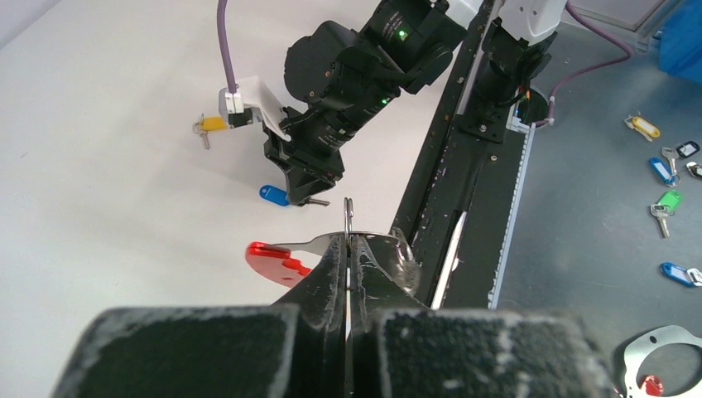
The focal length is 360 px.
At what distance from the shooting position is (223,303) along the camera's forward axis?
1.446ft

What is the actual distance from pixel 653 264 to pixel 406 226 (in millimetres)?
354

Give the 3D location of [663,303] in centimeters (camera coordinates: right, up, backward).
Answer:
(41.9, -13.8, -47.5)

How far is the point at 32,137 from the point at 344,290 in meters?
0.649

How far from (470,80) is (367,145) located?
23.1 cm

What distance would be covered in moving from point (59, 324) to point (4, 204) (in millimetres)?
194

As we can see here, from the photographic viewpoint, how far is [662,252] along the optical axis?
0.507 m

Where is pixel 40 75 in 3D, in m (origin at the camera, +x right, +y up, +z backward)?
(-0.504, 0.202, -0.569)

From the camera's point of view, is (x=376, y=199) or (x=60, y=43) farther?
(x=60, y=43)

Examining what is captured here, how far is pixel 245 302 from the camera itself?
44.3cm

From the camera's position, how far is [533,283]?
47.4cm

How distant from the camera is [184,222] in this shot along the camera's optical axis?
1.579ft

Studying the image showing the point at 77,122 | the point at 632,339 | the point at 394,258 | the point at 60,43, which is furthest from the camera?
the point at 60,43

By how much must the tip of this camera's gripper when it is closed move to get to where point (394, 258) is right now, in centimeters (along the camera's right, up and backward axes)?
(2.0, -0.8, -0.6)

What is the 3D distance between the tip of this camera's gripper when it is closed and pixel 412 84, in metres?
0.240

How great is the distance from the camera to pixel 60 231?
46.5 centimetres

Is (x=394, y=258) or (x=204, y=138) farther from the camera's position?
(x=204, y=138)

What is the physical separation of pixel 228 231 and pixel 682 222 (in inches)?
26.26

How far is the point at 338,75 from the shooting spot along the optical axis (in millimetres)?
299

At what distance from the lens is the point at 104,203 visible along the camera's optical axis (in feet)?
1.591

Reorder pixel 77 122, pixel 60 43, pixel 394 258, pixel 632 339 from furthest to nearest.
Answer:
pixel 60 43 → pixel 77 122 → pixel 632 339 → pixel 394 258

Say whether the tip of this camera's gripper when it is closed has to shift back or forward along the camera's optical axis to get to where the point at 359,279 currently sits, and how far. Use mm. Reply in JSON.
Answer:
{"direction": "back", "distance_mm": 53}

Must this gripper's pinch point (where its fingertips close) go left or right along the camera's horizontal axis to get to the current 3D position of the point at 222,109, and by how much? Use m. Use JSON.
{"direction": "left", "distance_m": 0.129}

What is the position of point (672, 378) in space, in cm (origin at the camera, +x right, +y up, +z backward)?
(39.2, -21.8, -43.3)

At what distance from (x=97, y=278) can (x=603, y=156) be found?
0.761 metres

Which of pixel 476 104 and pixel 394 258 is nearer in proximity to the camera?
pixel 394 258

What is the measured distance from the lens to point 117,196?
490mm
